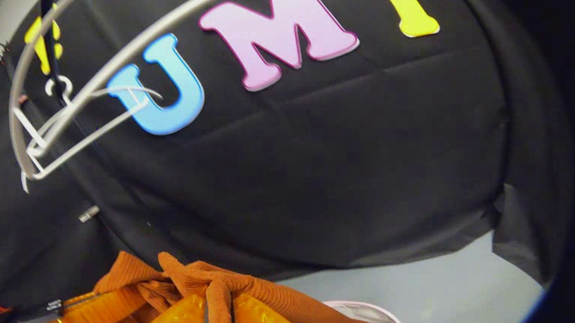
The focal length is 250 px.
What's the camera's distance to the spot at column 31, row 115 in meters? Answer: ~0.557 meters.
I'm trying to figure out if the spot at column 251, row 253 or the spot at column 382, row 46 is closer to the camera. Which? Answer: The spot at column 382, row 46.
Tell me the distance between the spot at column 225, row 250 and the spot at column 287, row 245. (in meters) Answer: ~0.257 meters.
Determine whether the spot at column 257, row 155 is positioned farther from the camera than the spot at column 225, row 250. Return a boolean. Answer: False
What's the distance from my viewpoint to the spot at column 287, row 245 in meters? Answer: ~0.815 meters.
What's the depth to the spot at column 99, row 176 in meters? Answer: ~0.749 meters.
